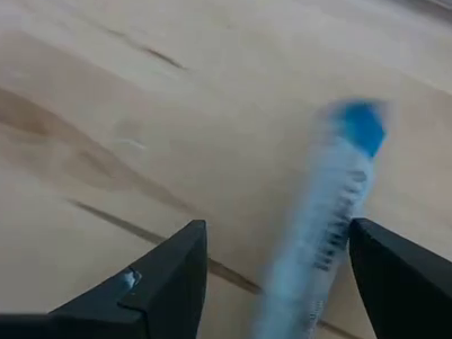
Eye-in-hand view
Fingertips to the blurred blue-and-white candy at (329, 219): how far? The gap from the gripper tips to the blurred blue-and-white candy at (329, 219) is around 13 millimetres.
